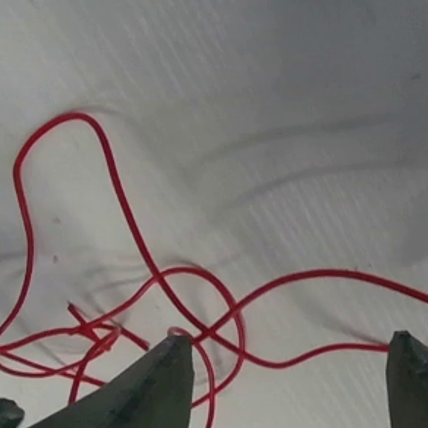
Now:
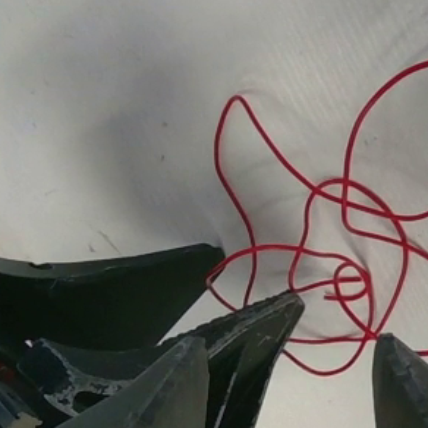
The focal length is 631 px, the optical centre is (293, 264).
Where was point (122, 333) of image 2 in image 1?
out of view
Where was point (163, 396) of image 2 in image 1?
on the gripper
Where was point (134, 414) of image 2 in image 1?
on the gripper
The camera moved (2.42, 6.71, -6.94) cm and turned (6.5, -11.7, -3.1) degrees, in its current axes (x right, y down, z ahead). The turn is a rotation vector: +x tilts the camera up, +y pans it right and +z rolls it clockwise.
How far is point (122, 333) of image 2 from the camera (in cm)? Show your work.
In image 1: out of view, so can't triangulate
Depth: about 26.8 cm
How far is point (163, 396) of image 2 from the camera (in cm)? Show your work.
In image 1: it moves with the camera, so can't triangulate
Depth: about 10.0 cm
